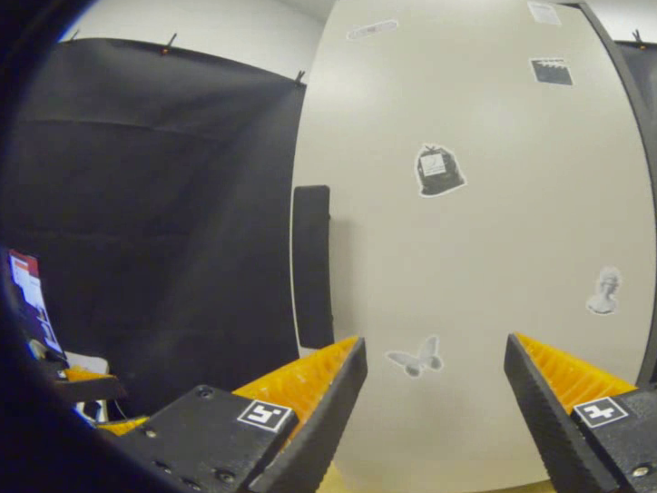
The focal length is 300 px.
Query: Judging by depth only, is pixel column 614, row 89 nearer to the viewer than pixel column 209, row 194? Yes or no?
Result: Yes.
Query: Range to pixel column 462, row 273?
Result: About 26.5 cm.
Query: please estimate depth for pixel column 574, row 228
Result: About 19.7 cm.
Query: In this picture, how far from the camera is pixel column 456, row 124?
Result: About 26.9 cm.
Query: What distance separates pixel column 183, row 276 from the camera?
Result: About 110.0 cm.
